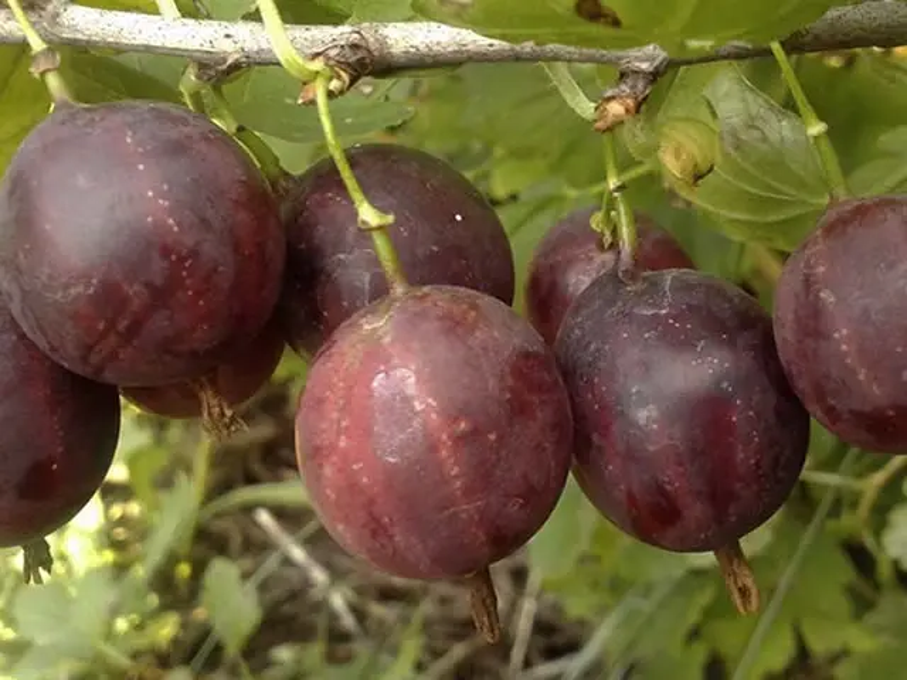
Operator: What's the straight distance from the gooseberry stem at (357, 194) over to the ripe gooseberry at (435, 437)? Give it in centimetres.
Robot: Approximately 2.0 cm
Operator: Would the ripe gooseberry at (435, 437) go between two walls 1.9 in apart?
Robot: Yes
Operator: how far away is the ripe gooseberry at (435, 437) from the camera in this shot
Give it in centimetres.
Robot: Approximately 14.2 cm
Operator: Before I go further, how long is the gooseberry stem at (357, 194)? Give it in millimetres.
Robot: Approximately 16 mm
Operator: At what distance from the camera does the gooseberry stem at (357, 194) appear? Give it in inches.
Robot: Approximately 6.0 in
